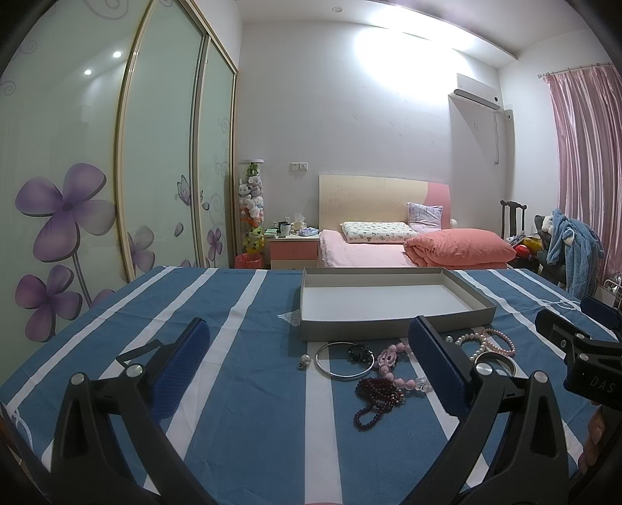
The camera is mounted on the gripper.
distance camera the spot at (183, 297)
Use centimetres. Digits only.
41.6
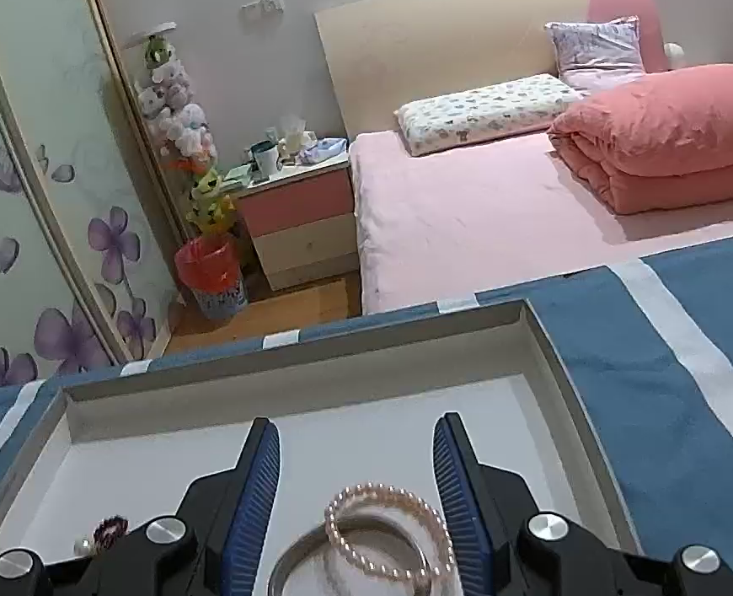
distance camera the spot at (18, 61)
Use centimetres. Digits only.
126.9
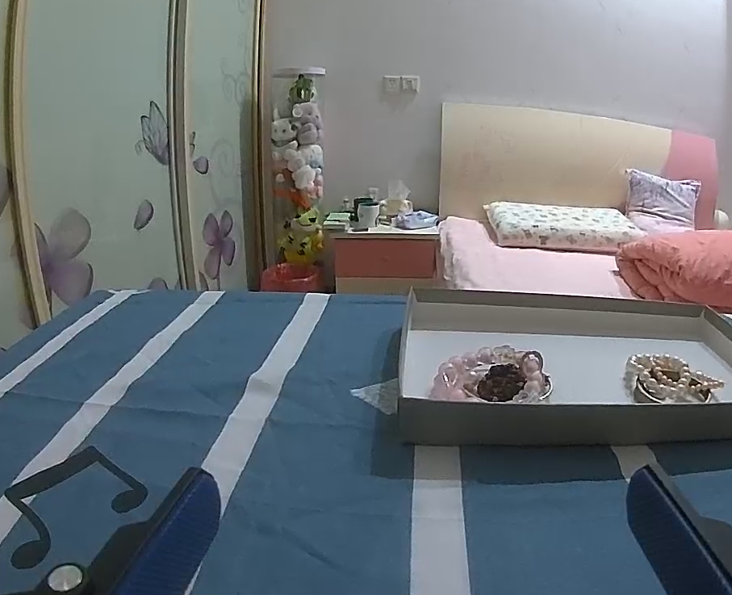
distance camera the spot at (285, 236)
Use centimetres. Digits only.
230.7
